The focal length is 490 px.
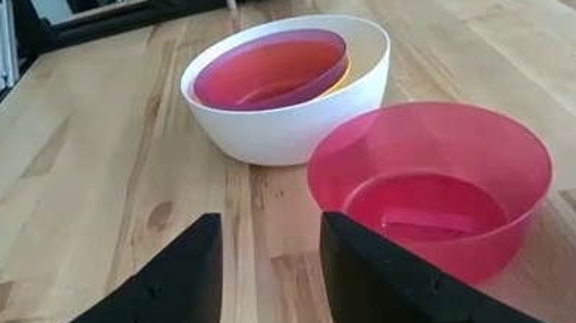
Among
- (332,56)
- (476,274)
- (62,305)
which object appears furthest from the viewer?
(332,56)

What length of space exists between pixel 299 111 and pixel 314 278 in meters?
0.102

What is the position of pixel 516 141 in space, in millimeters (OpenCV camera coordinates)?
(121, -11, 274)

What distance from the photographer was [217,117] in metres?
0.326

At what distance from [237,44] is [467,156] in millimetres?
215

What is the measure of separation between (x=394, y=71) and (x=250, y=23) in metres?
0.249

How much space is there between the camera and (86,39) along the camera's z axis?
0.694m

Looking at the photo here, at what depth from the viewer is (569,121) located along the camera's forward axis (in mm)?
340

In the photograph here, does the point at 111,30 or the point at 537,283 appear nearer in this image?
the point at 537,283

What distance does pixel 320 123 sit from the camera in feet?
1.038

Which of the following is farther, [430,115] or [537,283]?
[430,115]

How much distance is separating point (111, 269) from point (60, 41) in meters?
0.518

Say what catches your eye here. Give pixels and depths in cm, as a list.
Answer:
- purple bowl [271, 69]: 41.7 cm

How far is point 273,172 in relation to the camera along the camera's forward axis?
353 millimetres

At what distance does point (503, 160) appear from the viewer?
0.284m

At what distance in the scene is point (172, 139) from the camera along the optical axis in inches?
16.44

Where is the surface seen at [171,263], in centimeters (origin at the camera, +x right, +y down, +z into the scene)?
(-1.9, 1.6, 7.7)

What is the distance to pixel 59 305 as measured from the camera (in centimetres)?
28.1
